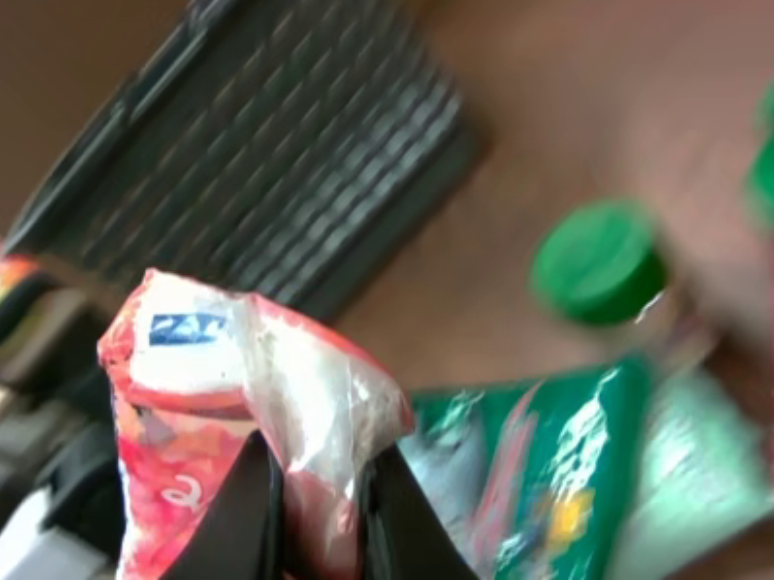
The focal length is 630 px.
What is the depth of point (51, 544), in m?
0.399
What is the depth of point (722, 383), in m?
0.316
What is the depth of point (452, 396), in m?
0.405
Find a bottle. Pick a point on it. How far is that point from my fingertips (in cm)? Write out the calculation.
Where the fingertips would meet: pixel (324, 460), depth: about 9.5 cm
Bottle: pixel (600, 276), depth: about 30.5 cm
Forward = object depth - fingertip depth = 30.5 - 9.5 = 21.0 cm
Right of the fingertips: about 13.3 cm
Down from the fingertips: about -1.2 cm
Straight-line distance = sqrt(forward^2 + right^2 + down^2) = sqrt(21.0^2 + 13.3^2 + (-1.2)^2) = 24.9 cm
